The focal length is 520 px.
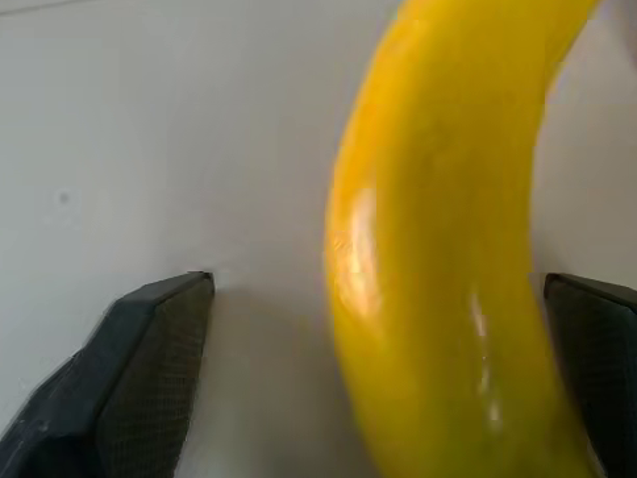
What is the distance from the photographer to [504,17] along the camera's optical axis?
7.7 centimetres

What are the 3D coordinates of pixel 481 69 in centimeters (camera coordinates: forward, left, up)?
(7.4, -2.3, 2.4)

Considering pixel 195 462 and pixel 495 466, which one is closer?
pixel 495 466

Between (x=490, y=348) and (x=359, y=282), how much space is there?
0.061 feet

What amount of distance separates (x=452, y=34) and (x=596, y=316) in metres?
0.048

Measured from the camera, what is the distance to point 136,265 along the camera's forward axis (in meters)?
0.109

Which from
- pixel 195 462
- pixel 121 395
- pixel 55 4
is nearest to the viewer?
pixel 121 395

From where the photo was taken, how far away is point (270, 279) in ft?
0.348

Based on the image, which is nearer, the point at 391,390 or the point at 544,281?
the point at 391,390

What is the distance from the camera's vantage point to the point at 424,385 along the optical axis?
2.50 inches

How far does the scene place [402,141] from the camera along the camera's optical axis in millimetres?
70

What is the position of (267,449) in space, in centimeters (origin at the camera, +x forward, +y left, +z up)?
(8.7, 0.8, -3.6)

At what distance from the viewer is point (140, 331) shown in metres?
0.070

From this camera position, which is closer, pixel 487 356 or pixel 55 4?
pixel 487 356

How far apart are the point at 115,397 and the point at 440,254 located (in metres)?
0.044

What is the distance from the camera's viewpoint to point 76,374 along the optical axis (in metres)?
0.064

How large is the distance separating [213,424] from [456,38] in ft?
0.242

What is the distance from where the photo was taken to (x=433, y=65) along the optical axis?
7.4 cm

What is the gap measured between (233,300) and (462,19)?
0.065 m

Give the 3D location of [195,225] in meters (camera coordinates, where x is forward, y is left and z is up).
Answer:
(0.114, 0.026, 0.003)

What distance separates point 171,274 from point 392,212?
0.057m

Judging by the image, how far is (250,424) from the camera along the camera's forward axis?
0.090 meters

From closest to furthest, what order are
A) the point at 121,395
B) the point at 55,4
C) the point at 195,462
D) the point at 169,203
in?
the point at 121,395 < the point at 195,462 < the point at 169,203 < the point at 55,4
